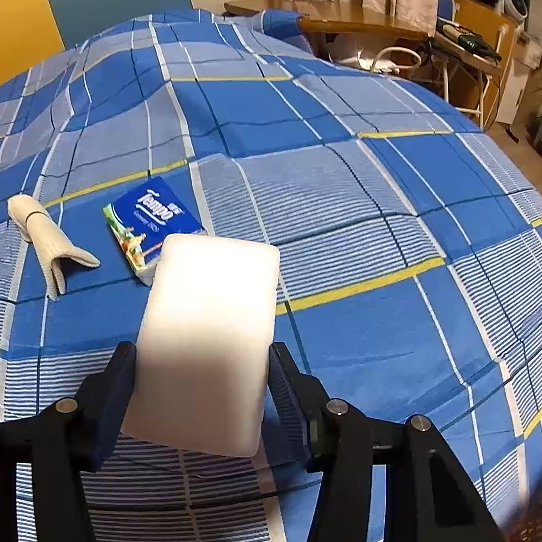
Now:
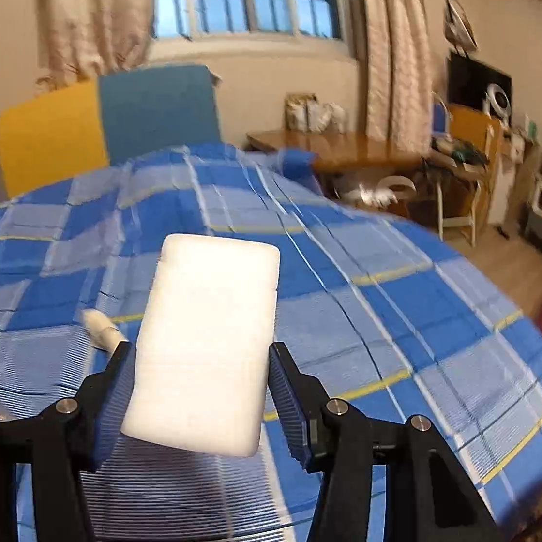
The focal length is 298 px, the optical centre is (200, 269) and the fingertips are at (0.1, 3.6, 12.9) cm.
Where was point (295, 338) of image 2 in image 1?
[289, 201]
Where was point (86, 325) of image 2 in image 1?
[13, 215]
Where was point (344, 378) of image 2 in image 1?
[358, 259]
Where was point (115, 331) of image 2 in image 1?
[45, 216]
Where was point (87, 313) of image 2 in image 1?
[13, 200]
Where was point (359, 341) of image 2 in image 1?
[375, 211]
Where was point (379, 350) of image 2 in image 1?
[402, 225]
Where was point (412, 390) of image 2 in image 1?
[447, 285]
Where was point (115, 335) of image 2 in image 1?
[43, 221]
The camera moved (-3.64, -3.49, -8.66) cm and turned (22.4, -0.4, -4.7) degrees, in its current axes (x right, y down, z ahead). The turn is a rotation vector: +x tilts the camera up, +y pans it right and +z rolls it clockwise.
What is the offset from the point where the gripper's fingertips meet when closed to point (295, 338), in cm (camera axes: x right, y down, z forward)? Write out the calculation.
In image 1: (289, 201)
Lens distortion: too large to triangulate
Depth by eye: about 31.1 cm
Right of the camera: about 10.5 cm
Down from the camera: about 7.5 cm
Offset = (right, down, depth) - fingertips = (10.5, 7.5, 31.1) - (0.1, 3.6, 12.9) = (10.4, 3.9, 18.2) cm
Between the fingers? no
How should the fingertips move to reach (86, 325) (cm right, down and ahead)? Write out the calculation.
In image 1: (13, 215)
Lens distortion: too large to triangulate
Depth by eye: about 31.7 cm
Right of the camera: about -12.9 cm
Down from the camera: about 6.4 cm
Offset = (right, down, depth) - fingertips = (-12.9, 6.4, 31.7) - (0.1, 3.6, 12.9) = (-13.0, 2.8, 18.8) cm
Between the fingers? no
